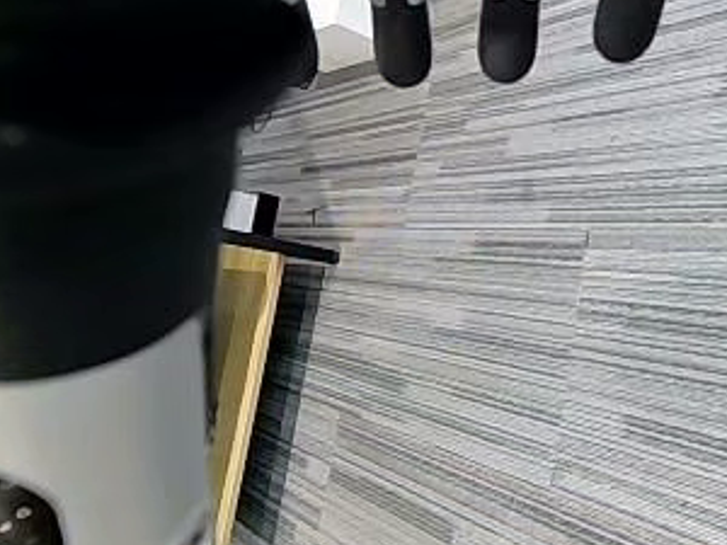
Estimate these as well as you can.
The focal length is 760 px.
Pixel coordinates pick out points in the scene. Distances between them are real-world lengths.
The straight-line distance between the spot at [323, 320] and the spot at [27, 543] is 127.6 cm.
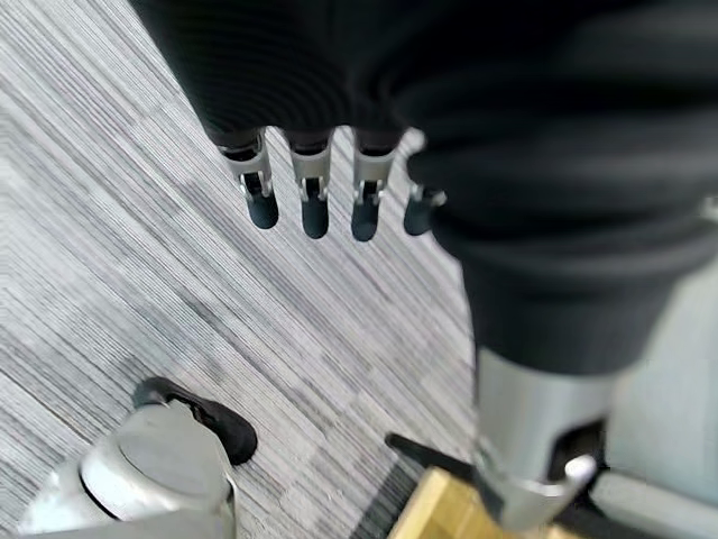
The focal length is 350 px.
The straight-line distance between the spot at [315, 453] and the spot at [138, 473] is 40.6 cm.
